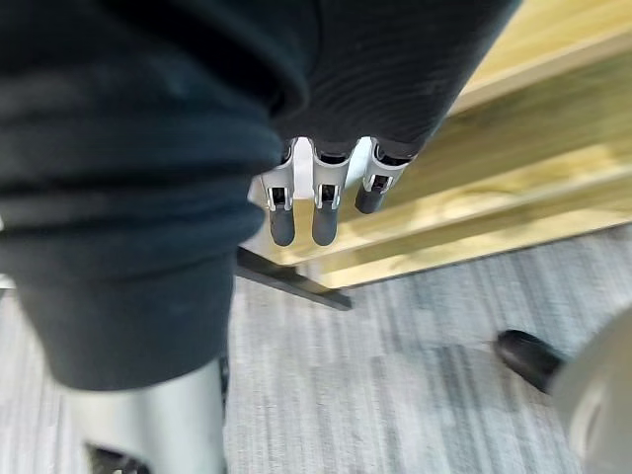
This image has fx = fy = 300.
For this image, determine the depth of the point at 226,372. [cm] Looks like 6.9 cm.
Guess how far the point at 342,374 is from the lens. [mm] The camera is 587 mm from the point at 342,374.
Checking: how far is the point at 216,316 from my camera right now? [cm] Its depth is about 6.0 cm.
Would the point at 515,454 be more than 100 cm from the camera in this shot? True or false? false
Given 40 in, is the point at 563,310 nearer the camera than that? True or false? true
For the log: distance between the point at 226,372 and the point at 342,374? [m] ~0.570 m
